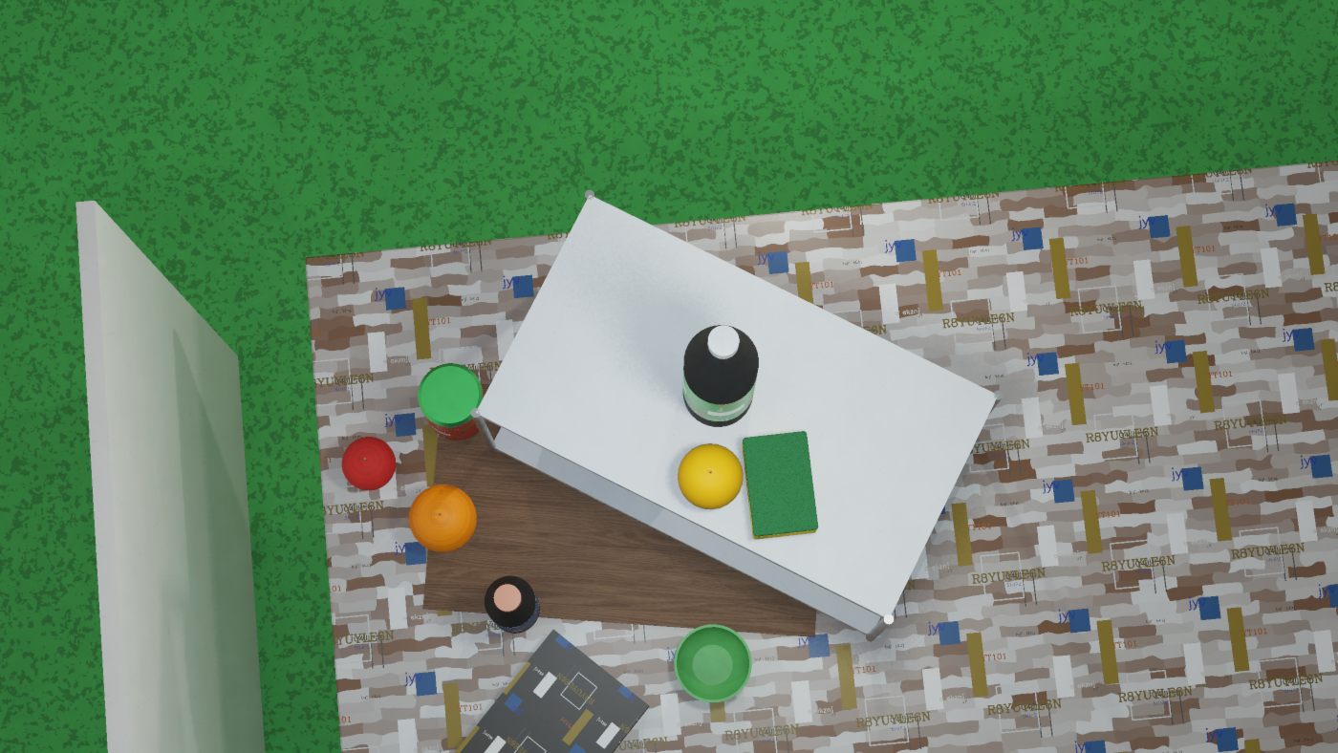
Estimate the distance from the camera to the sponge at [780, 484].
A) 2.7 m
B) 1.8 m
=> A
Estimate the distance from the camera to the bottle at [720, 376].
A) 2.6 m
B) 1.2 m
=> A
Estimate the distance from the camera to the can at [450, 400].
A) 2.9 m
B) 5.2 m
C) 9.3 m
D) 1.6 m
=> A
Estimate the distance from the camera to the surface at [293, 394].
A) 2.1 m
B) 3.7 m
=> B
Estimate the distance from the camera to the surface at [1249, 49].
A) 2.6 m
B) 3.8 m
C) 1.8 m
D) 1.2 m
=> B
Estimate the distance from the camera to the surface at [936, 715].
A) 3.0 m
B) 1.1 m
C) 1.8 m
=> A
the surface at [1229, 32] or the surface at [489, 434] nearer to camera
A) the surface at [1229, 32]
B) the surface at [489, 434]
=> B
